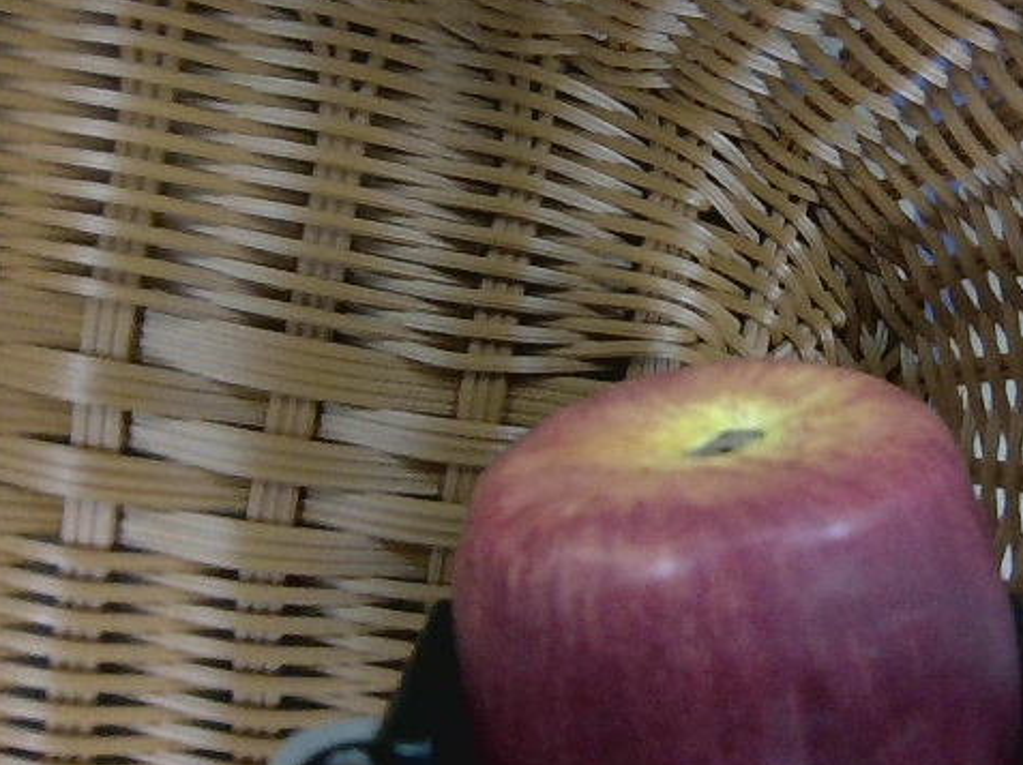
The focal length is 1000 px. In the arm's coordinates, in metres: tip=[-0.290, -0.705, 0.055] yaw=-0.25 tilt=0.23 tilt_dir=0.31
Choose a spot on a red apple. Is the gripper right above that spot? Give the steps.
Red apple: at (728, 583)
Going straight down, the gripper lands at: (723, 640)
Error right in the image ≈ -0.011 m
Error up in the image ≈ 0.021 m
Image right, in the arm's axes = (cos(yaw), sin(yaw)) = (cos(-0.25), sin(-0.25)) = (0.969, -0.247)
Image up, in the arm's axes = (-sin(yaw), cos(yaw)) = (0.247, 0.969)
Move = error right * image right + error up * image up = -0.011 * (0.969, -0.247) + 0.021 * (0.247, 0.969) = (-0.005, 0.023) m
Target = tip + move = (-0.290, -0.705) + (-0.005, 0.023) = (-0.295, -0.682) m
Distance to move = sqrt((-0.005)^2 + 0.023^2) = 0.024 m
Lined up (within 0.02 m)? 0.024 >= 0.02, so no
